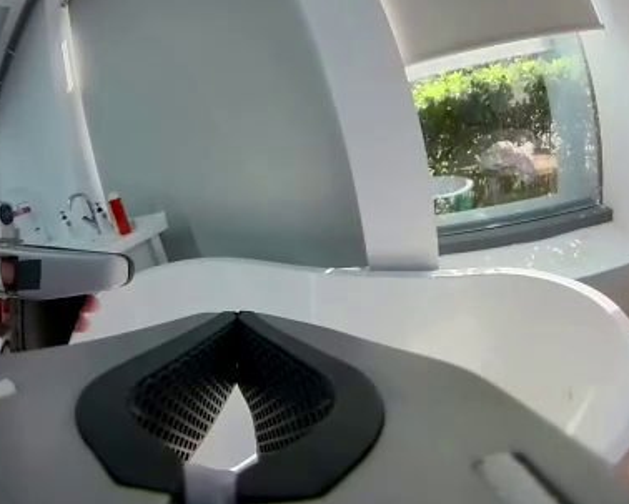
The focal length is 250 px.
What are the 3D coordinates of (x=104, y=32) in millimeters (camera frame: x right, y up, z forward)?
(-1126, 1207, 706)

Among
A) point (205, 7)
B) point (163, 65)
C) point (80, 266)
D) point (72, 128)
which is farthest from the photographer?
point (72, 128)

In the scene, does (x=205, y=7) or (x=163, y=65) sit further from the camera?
(x=163, y=65)

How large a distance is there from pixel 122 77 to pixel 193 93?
54.9cm

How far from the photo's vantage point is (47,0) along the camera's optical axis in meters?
0.472

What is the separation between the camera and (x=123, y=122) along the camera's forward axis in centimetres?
94.7

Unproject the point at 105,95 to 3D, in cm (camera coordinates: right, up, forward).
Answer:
(-116.0, 85.8, 89.5)

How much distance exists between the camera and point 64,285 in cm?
10.2

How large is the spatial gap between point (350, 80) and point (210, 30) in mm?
646

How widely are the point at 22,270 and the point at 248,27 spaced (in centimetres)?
99.6

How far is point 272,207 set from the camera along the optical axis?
3.138 feet

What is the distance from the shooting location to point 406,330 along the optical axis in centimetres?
75.8

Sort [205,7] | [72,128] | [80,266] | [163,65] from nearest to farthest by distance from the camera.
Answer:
[80,266]
[205,7]
[163,65]
[72,128]

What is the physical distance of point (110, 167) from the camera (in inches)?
43.84

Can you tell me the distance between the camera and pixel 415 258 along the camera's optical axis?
2.418ft

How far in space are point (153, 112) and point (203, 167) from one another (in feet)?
1.320

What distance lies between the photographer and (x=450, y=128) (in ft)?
2.782

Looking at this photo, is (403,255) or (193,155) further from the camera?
(193,155)

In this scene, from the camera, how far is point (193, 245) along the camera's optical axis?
1168 mm

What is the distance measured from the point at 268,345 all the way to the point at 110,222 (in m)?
1.387

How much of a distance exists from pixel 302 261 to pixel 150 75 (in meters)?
1.119

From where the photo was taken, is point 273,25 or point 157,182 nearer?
point 273,25

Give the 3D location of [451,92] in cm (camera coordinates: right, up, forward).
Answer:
(53.8, 53.6, 78.4)
